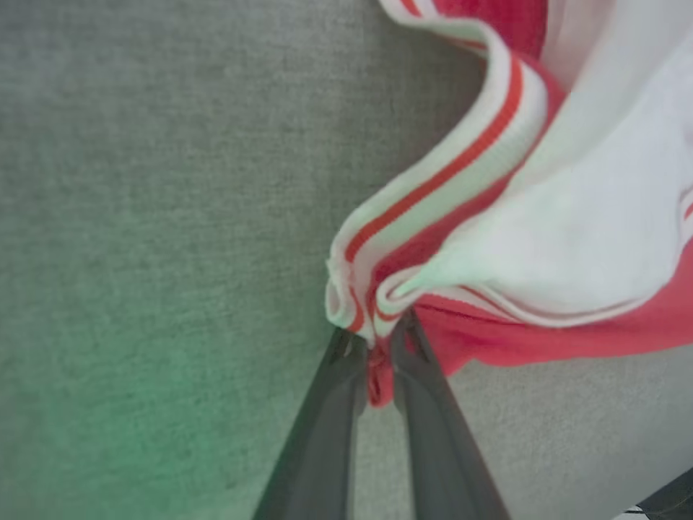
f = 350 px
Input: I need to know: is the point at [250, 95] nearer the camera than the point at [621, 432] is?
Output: Yes.
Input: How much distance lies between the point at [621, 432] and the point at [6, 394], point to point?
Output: Measured point to point, the point at [621, 432] and the point at [6, 394] are 10 inches apart.
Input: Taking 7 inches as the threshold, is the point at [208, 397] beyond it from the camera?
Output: No.
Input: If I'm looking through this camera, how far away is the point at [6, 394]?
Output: The point at [6, 394] is at a depth of 3 inches.
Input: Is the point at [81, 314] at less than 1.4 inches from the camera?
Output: No.
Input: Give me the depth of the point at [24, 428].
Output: The camera sees the point at [24, 428] at a depth of 3 inches.
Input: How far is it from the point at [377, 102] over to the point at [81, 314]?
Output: The point at [377, 102] and the point at [81, 314] are 3 inches apart.
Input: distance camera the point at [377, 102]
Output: The distance between the camera and the point at [377, 102] comes out to 4 inches.
